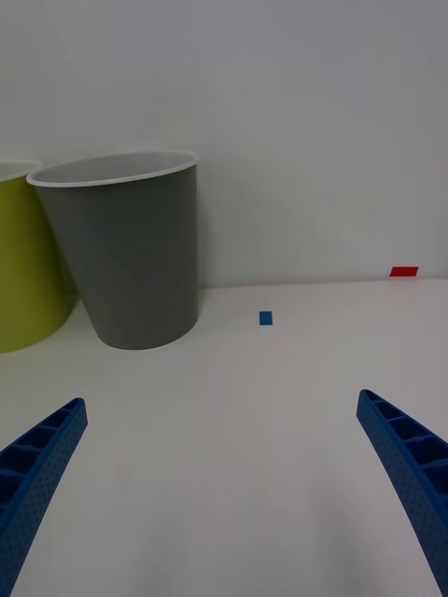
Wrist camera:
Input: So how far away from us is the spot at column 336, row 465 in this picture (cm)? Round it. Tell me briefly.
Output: Depth: 33 cm.
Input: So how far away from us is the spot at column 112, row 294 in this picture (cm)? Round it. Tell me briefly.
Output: Depth: 45 cm.
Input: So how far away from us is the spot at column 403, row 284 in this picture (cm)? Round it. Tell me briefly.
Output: Depth: 61 cm.
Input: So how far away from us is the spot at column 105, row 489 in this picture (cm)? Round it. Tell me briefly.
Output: Depth: 32 cm.
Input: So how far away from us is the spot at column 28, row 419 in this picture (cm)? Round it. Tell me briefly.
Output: Depth: 40 cm.
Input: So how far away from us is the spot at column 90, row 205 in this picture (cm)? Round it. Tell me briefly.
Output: Depth: 38 cm.
